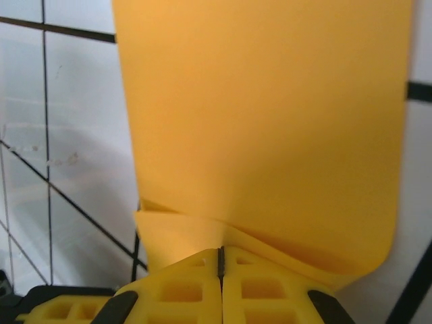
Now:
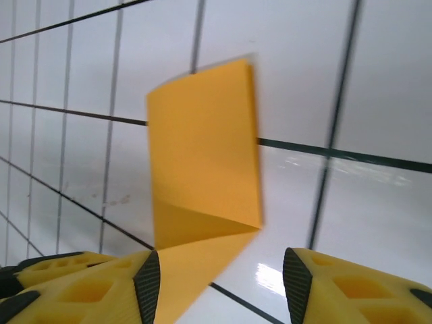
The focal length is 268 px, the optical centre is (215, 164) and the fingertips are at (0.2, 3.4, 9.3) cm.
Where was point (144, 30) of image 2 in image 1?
out of view
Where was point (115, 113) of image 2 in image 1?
[46, 18]
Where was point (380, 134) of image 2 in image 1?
out of view
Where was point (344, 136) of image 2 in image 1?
out of view
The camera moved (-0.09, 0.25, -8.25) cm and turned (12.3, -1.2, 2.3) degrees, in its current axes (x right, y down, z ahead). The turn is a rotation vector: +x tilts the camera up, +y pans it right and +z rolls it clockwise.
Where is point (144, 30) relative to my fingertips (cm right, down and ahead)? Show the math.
Match in image 1: out of view, so can't triangulate
Depth: about 21.8 cm
Right of the camera: about -5.9 cm
Down from the camera: about -11.1 cm
Offset = (right, down, depth) - fingertips = (-5.9, -11.1, 21.8) - (0.2, 3.4, 9.3) = (-6.1, -14.5, 12.5) cm
Is that point where the fingertips would close? no
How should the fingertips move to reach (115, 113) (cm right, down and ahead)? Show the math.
Match in image 1: (46, 18)
Lens distortion: small
With the camera's turn undone = (46, 18) rotated by (-12.3, 1.2, -2.3) degrees = (63, 93)
Parallax in x = 63 - 115 = -52 px
Pixels from centre = 63 - 215 = -152 px
Depth = (focal length * move right - pixels from centre * move ahead) / parallax = (268 * (-0.09) - (-152) * (-8.25)) / (-52) = (-24.12 - 1254) / (-52) = -1278.12 / (-52) = 24.6 cm
Right of the camera = (x - centre x) * depth / focal length = (115 - 215) * 24.6 / 268 = -9.2 cm
Down from the camera = (y - centre y) * depth / focal length = (113 - 164) * 24.6 / 268 = -4.7 cm
Offset = (right, down, depth) - fingertips = (-9.2, -4.7, 24.6) - (0.2, 3.4, 9.3) = (-9.4, -8.1, 15.3) cm
Is that point where the fingertips would close? no
